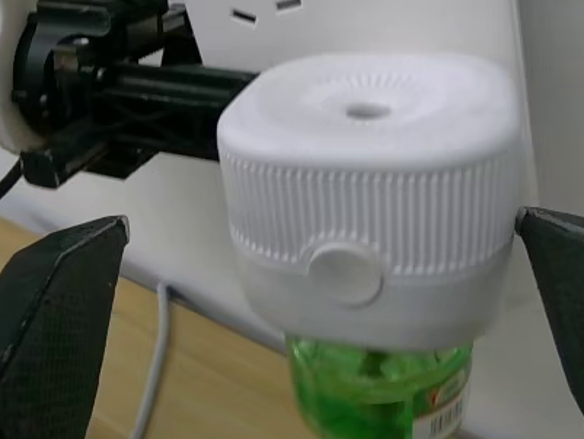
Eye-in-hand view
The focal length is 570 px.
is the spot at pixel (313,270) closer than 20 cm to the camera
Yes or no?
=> yes
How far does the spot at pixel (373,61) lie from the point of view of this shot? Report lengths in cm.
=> I'd estimate 13.2 cm.
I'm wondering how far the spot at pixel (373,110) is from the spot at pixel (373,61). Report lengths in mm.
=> It's about 28 mm.
